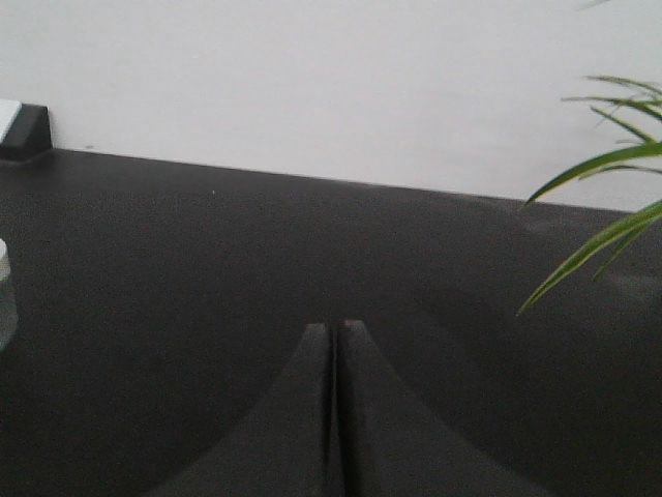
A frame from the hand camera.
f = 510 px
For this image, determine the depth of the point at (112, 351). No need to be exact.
Around 41 centimetres.

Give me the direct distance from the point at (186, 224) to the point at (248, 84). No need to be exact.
Around 29 centimetres.

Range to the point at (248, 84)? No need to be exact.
Around 81 centimetres.

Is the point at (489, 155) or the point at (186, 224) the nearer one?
The point at (186, 224).

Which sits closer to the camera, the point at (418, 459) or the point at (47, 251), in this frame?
The point at (418, 459).

